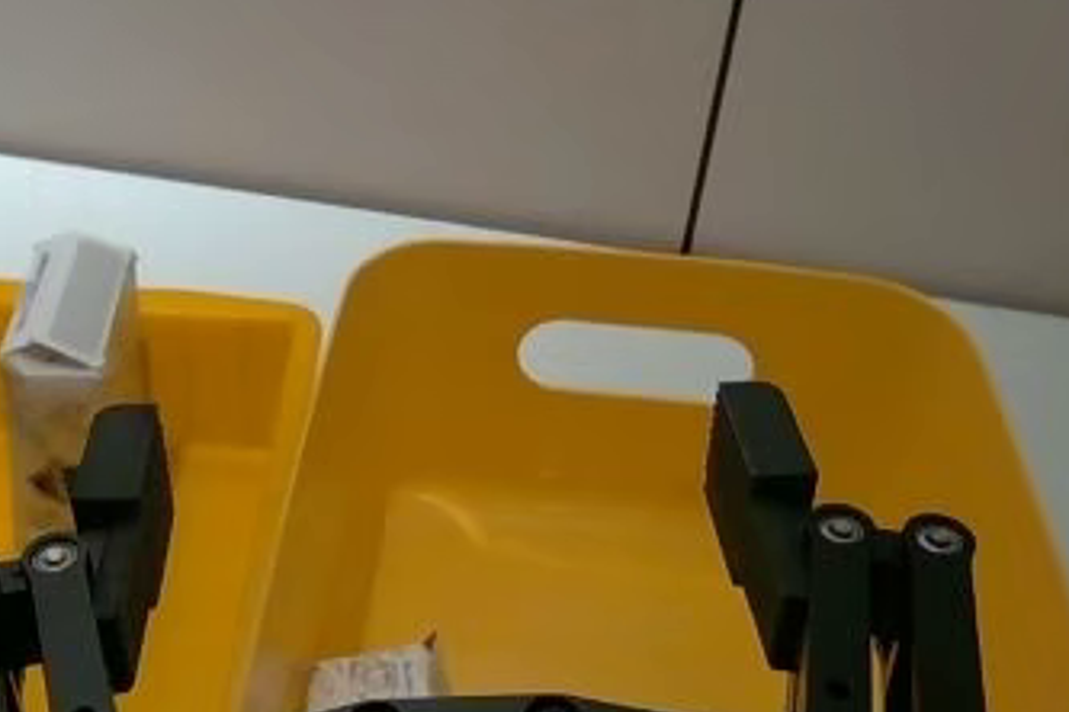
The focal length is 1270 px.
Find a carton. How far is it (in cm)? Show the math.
Pixel: (380, 675)
Edge pixels: (309, 684), (436, 666)
Apparent size = √((436 − 309)² + (684 − 666)²) = 128 px
Actual size ≈ 3.6 cm
Distance = focal length × actual size ÷ apparent size = 1270 × 3.6 ÷ 128 = 35.7 cm
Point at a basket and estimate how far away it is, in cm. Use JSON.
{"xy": [868, 405], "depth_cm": 44.2}
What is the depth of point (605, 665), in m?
0.438
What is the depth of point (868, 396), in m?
0.440
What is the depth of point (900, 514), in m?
0.430
